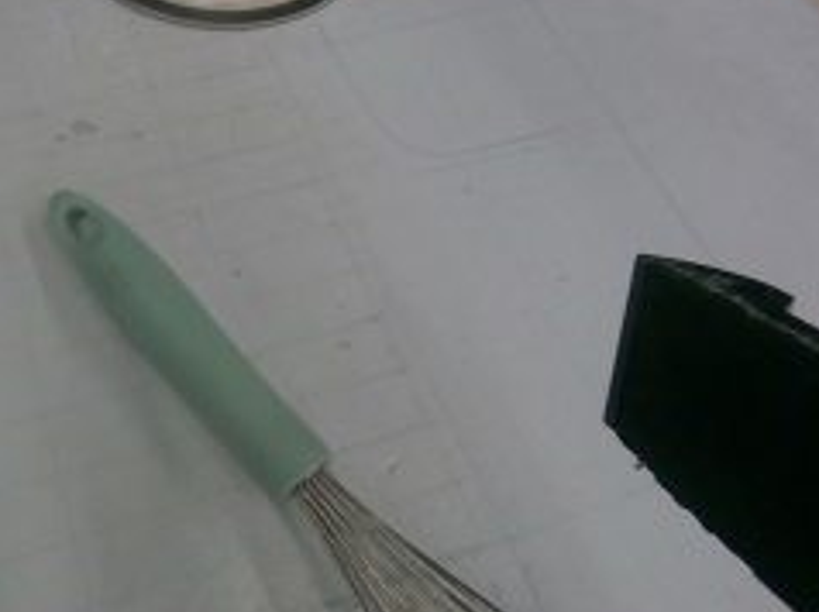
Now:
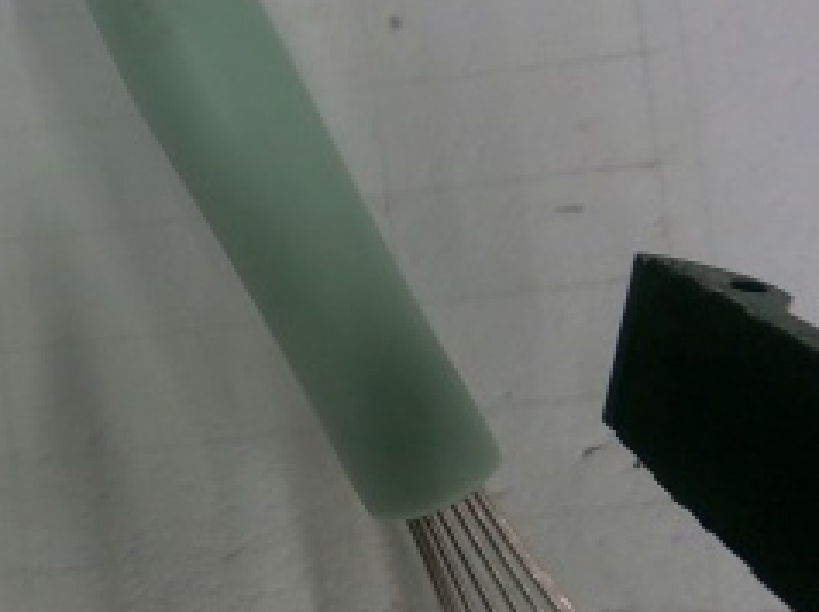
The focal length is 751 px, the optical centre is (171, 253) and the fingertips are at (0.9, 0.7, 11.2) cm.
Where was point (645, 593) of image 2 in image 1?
[444, 543]
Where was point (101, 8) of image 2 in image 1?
[92, 281]
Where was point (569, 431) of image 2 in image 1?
[378, 459]
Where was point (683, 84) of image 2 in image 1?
[380, 279]
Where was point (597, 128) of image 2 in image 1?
[346, 305]
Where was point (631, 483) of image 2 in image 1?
[417, 482]
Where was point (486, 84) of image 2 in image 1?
[288, 293]
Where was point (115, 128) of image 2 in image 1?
[104, 343]
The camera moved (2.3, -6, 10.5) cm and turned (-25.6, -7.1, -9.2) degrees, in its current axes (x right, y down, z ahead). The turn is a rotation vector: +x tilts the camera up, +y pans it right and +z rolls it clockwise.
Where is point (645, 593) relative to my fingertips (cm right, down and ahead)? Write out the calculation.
In image 1: (444, 543)
Lens distortion: small
Without the rotation = (444, 543) rotated by (25.6, 7.1, 9.2) degrees = (506, 246)
Parallax in y = 246 - 593 = -347 px
Pixels from centre = 246 - 253 = -7 px
Depth = (focal length × move down - pixels from centre × move ahead) / parallax = (751 × (-6) - (-7) × 10.5) / (-347) = (-4506 - (-73.5)) / (-347) = -4432.5 / (-347) = 12.8 cm
Right of the camera ≈ 8.2 cm
Down from the camera ≈ 5.9 cm
From the fingertips = (right, down, depth) - fingertips = (8.2, 5.9, 12.8) - (0.9, 0.7, 11.2) = (7.3, 5.2, 1.6) cm
Between the fingers? no
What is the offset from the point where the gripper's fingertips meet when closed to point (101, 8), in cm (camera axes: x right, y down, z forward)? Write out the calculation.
In image 1: (92, 281)
Lens distortion: small
Without the rotation = (92, 281) rotated by (25.6, 7.1, 9.2) degrees = (209, -78)
Parallax in x = 209 - 101 = 108 px
Pixels from centre = 209 - 171 = 38 px
Depth = (focal length × move right - pixels from centre × move ahead) / parallax = (751 × 2.3 - 38 × 10.5) / 108 = (1727.3 - 399) / 108 = 1328.3 / 108 = 12.3 cm
Right of the camera = (x - centre x) × depth / focal length = (101 - 171) × 12.3 / 751 = -1.1 cm
Down from the camera = (y - centre y) × depth / focal length = (8 - 253) × 12.3 / 751 = -4.0 cm
From the fingertips = (right, down, depth) - fingertips = (-1.1, -4.0, 12.3) - (0.9, 0.7, 11.2) = (-2.0, -4.7, 1.1) cm
Between the fingers? no
